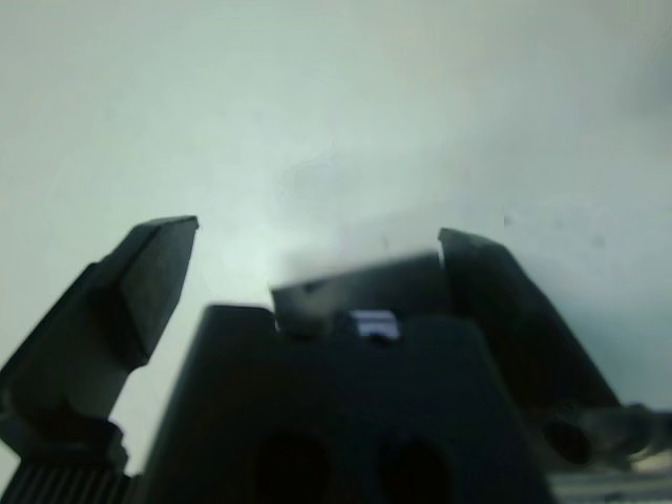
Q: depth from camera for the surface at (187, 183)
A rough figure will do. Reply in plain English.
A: Seen from the camera, the surface at (187, 183) lies at a depth of 19 cm.
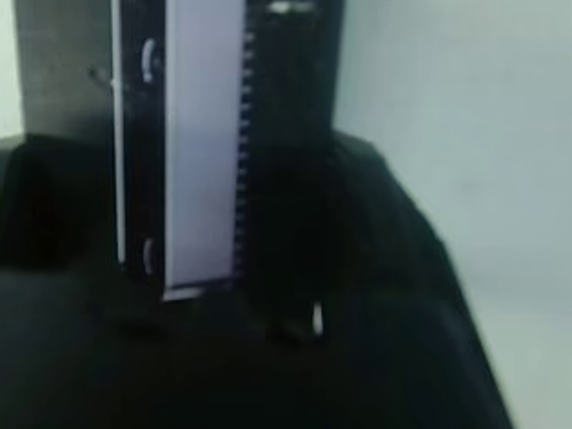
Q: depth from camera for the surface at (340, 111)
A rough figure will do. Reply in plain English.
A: Seen from the camera, the surface at (340, 111) lies at a depth of 16 cm.
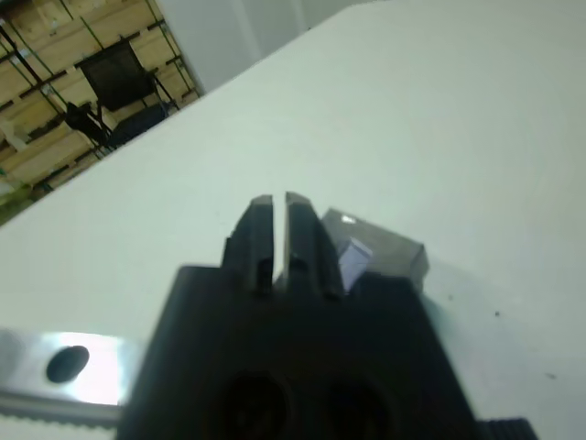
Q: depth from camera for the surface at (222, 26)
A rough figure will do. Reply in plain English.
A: Seen from the camera, the surface at (222, 26) lies at a depth of 247 cm.
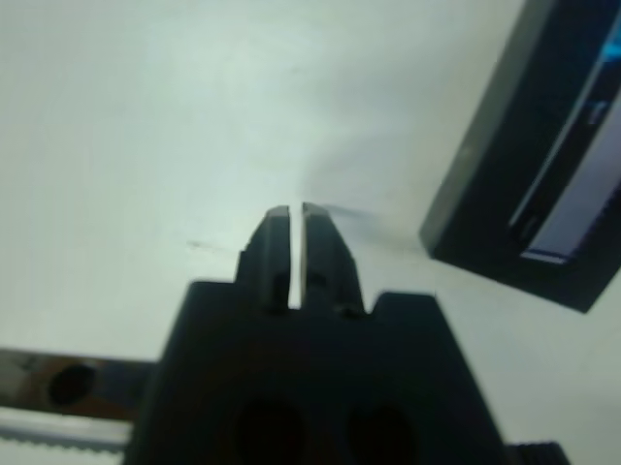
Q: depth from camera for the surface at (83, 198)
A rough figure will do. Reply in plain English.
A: Seen from the camera, the surface at (83, 198) lies at a depth of 16 cm.
